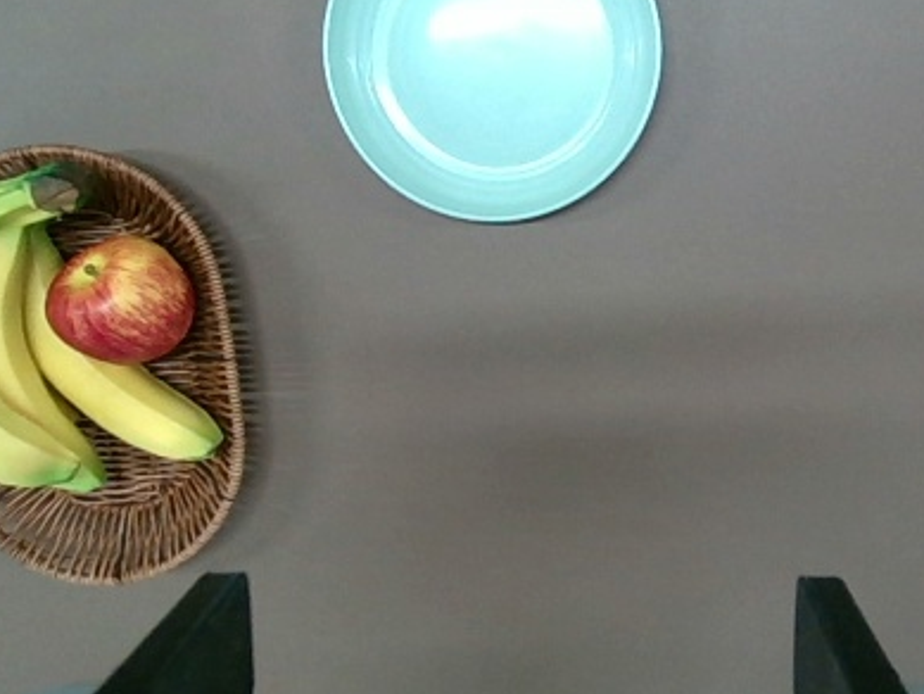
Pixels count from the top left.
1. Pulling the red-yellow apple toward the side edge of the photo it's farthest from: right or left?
Right.
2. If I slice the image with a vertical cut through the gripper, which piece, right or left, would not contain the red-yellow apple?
Right.
